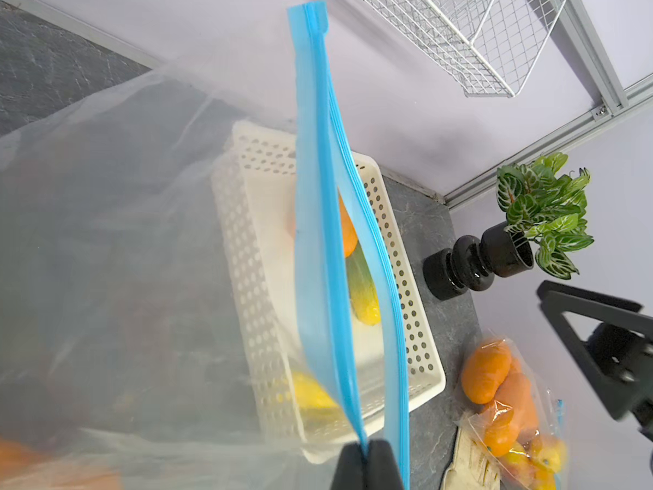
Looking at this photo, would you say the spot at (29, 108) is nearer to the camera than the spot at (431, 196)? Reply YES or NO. YES
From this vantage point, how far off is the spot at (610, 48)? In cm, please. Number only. 58.7
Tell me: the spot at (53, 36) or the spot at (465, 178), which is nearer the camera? spot at (53, 36)
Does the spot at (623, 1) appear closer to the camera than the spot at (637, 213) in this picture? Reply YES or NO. YES
